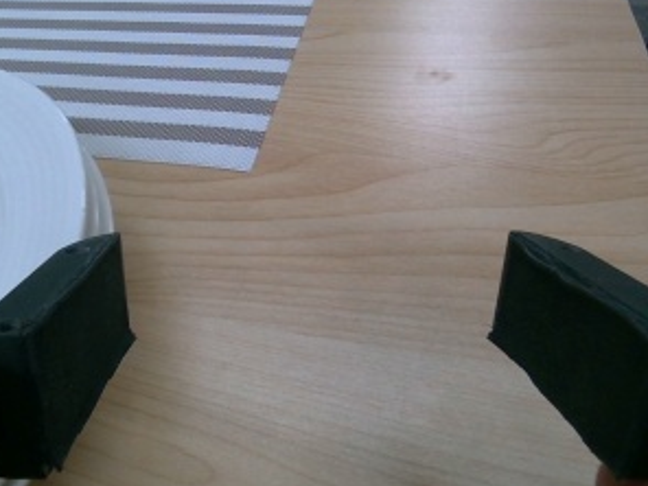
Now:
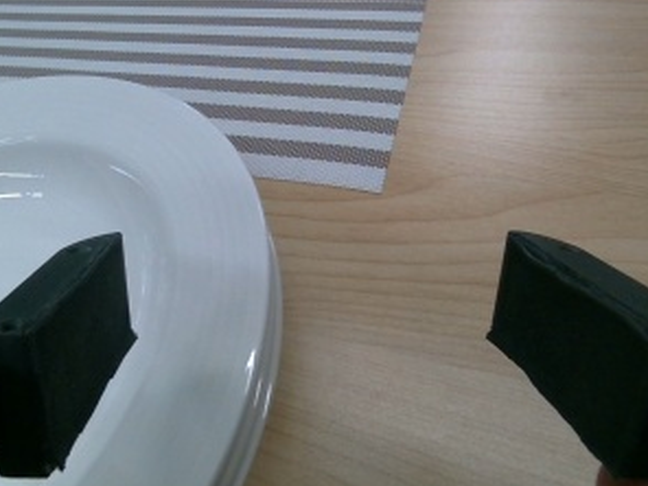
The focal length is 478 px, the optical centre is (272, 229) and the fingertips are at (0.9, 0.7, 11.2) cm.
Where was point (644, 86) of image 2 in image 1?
[505, 65]
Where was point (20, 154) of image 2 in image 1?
out of view
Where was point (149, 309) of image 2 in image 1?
out of view
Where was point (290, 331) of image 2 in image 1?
[147, 309]
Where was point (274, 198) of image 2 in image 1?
[147, 180]
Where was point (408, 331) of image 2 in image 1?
[260, 303]
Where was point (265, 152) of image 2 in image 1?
[137, 135]
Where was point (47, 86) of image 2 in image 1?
out of view
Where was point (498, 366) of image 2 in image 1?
[341, 332]
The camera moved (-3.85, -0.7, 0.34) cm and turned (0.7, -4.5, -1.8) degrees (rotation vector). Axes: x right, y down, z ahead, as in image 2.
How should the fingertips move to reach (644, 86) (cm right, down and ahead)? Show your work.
Match in image 1: (505, 65)
Lens distortion: small
Without the rotation = (505, 65) rotated by (-0.7, 4.5, 1.8) degrees = (558, 73)
Shift in x = 558 - 644 = -86 px
Pixels from centre = 558 - 272 = 286 px
Depth = (focal length · move right - pixels from centre · move ahead) / shift = (478 · (-3.85) - 286 · 0.34) / (-86) = (-1840.3 - 97.24) / (-86) = -1937.54 / (-86) = 22.5 cm
Right of the camera ≈ 17.7 cm
Down from the camera ≈ -6.8 cm
From the fingertips = (right, down, depth) - fingertips = (17.7, -6.8, 22.5) - (0.9, 0.7, 11.2) = (16.8, -7.5, 11.3) cm
Between the fingers? no
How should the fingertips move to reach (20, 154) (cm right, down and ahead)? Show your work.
Match in image 1: out of view, so can't triangulate
Estimated depth ≈ 18.5 cm
Right of the camera = (x - centre x) · depth / focal length = (20 - 272) · 18.5 / 478 = -9.8 cm
Down from the camera = (y - centre y) · depth / focal length = (154 - 229) · 18.5 / 478 = -2.9 cm
From the fingertips = (right, down, depth) - fingertips = (-9.8, -2.9, 18.5) - (0.9, 0.7, 11.2) = (-10.7, -3.6, 7.3) cm
Between the fingers? no
